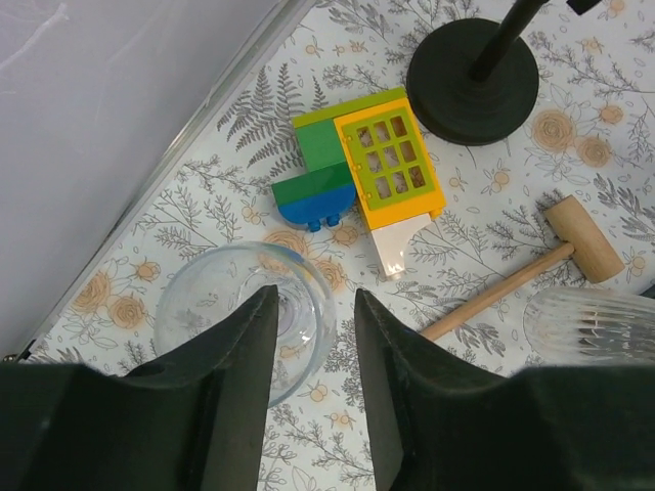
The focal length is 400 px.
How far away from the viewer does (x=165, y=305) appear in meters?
0.156

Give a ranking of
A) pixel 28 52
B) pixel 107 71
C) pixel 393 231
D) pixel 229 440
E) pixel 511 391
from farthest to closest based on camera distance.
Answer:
pixel 393 231
pixel 107 71
pixel 28 52
pixel 229 440
pixel 511 391

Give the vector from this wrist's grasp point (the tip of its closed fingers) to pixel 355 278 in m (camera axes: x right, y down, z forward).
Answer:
(0.032, 0.007, 0.194)

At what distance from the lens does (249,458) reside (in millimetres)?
96

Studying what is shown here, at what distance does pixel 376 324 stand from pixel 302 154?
0.898 feet

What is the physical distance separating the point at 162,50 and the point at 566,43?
354 millimetres

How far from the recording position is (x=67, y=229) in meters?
0.326

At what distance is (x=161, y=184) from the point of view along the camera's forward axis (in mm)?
355

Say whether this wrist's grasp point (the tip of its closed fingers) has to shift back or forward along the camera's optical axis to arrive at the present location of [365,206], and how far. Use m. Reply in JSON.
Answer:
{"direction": "forward", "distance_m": 0.167}

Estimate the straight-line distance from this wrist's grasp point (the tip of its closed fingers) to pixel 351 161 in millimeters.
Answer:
194

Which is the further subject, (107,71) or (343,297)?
(343,297)

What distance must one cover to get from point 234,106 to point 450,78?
0.627 feet

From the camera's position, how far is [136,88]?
295 millimetres

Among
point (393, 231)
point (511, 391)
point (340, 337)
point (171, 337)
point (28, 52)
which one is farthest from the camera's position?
point (340, 337)

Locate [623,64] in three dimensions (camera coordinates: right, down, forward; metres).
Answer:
(0.279, -0.169, 0.363)

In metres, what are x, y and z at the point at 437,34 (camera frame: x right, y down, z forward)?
(0.103, -0.188, 0.348)

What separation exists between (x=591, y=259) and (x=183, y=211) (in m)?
0.343

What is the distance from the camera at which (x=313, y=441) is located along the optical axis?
330 mm

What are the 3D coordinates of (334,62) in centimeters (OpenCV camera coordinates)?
(1.3, -17.0, 36.4)

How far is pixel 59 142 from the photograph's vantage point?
26.7 centimetres

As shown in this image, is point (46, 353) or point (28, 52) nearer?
point (28, 52)

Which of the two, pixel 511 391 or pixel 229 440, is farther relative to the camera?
pixel 229 440

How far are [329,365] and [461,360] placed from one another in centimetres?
26.6

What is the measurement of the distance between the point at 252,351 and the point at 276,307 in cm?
5.1

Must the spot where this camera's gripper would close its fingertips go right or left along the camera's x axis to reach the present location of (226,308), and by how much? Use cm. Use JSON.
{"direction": "left", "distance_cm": 3.6}

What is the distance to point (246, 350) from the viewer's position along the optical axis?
90 millimetres

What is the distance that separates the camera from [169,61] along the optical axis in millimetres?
307
